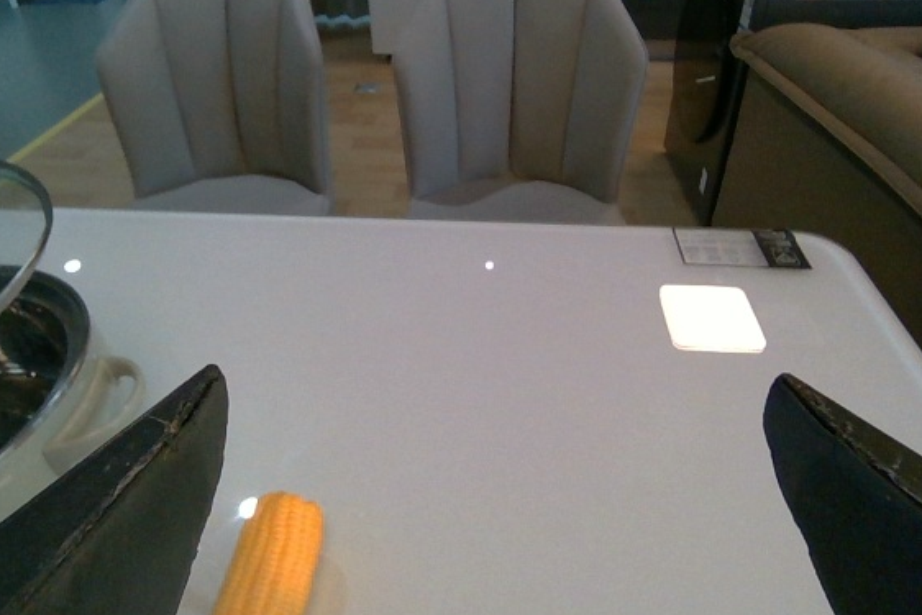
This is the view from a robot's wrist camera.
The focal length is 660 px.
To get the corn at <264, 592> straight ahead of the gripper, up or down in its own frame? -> down
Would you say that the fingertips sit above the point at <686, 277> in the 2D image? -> no
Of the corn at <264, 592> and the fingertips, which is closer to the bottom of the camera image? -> the corn at <264, 592>
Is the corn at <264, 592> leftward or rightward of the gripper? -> left
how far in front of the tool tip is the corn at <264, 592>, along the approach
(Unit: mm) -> around 139 millimetres
